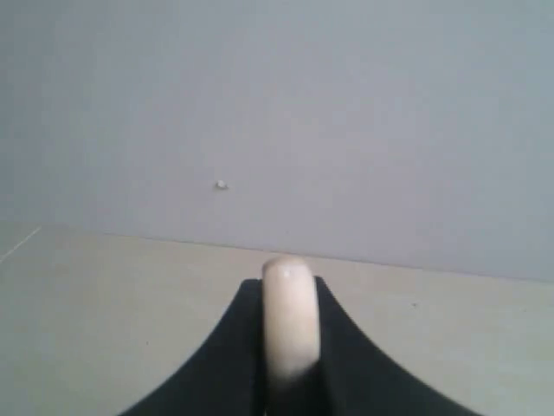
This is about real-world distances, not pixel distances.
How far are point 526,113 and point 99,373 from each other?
0.584 meters

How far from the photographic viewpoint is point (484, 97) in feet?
1.324

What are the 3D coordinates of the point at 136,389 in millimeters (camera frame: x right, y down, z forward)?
(-173, 245, 535)

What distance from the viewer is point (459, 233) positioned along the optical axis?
0.515 metres

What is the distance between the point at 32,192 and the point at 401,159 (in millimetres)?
745

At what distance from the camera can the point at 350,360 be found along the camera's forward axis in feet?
0.250

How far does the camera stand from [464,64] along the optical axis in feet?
1.282

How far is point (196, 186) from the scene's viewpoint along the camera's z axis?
0.659m

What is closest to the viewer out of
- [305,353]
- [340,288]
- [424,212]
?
[305,353]

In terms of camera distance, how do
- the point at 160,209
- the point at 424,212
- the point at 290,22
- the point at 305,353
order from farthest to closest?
the point at 160,209, the point at 424,212, the point at 290,22, the point at 305,353

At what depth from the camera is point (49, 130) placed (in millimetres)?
721

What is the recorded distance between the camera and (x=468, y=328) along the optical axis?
0.493 metres

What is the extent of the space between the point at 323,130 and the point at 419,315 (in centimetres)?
25.3

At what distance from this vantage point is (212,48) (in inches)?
19.47

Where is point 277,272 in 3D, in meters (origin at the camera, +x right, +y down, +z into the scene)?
(0.000, 0.018, 0.095)

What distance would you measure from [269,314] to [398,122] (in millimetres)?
403

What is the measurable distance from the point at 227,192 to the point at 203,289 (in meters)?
0.154

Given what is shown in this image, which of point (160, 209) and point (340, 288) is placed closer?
point (340, 288)

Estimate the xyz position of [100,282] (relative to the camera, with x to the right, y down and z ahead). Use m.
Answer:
(-0.298, 0.155, 0.732)

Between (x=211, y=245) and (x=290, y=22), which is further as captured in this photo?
(x=211, y=245)

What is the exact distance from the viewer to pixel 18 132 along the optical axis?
0.762 metres

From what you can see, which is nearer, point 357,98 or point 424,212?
point 357,98

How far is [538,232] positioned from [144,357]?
505 mm
